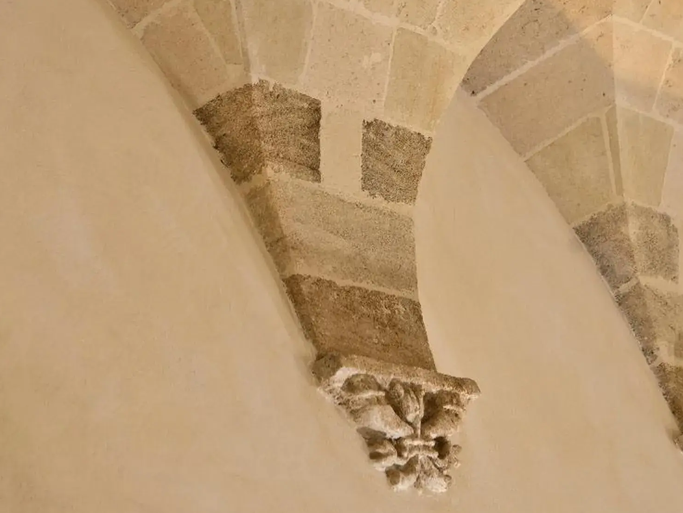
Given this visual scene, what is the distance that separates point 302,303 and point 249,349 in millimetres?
190

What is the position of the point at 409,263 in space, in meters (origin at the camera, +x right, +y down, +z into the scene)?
(0.16, 0.02, 3.71)

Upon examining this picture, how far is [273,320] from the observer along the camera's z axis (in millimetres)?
3404

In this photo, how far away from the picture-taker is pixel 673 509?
13.3 feet

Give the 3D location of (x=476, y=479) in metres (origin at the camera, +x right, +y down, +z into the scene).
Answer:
(0.31, 0.50, 3.57)

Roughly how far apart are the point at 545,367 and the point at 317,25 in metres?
1.06

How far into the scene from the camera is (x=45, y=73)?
132 inches

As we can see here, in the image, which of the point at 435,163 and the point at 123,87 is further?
the point at 435,163

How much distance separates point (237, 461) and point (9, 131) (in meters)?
0.82

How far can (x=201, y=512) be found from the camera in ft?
9.78

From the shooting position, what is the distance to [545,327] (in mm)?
4122

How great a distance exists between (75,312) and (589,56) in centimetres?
186

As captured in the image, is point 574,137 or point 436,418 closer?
point 436,418

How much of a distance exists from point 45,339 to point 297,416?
60cm

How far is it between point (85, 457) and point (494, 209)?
1710 mm

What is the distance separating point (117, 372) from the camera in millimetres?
3037

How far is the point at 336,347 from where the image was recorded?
3.40 meters

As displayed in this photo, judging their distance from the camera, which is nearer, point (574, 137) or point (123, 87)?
point (123, 87)

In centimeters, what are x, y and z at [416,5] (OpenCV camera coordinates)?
(19, -63, 387)

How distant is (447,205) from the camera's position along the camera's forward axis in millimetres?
4101

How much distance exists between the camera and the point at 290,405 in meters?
3.30
